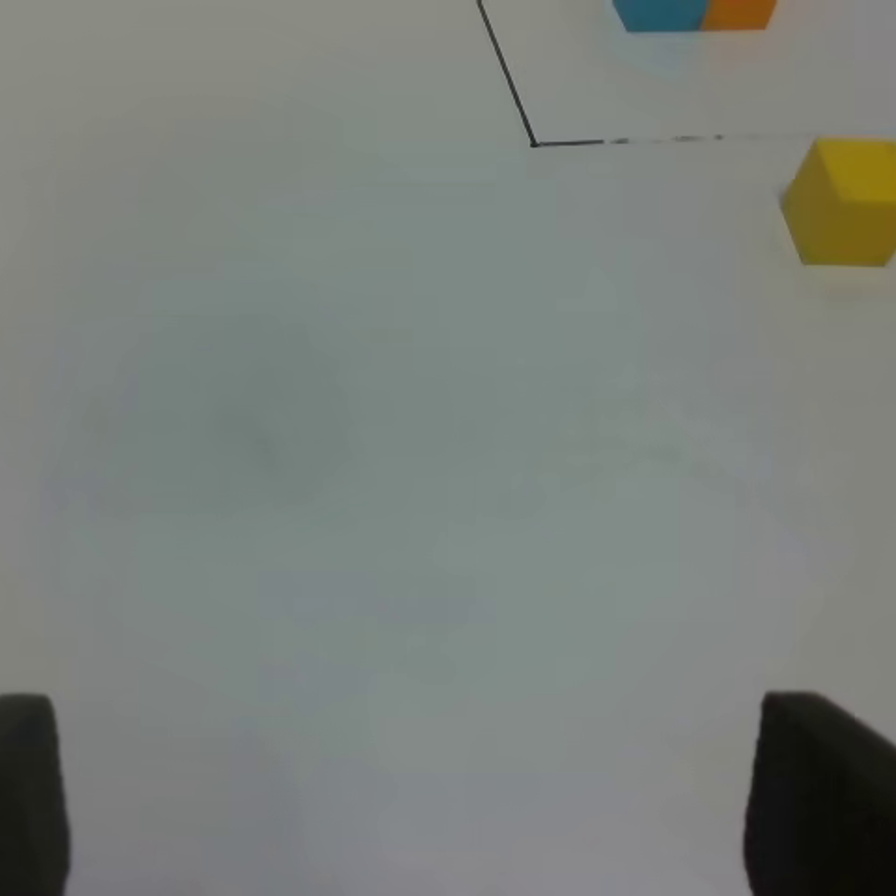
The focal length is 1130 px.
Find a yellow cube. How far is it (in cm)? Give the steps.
Pixel: (852, 200)
Opposite edges: (854, 139), (854, 266)
Size in pixels = 266 - 139 = 127 px
True size: about 5.5 cm
Distance = focal length * true size / size in pixels = 1130 * 5.5 / 127 = 48.9 cm
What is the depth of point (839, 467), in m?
0.438
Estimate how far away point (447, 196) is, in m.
0.500
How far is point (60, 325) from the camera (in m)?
0.429
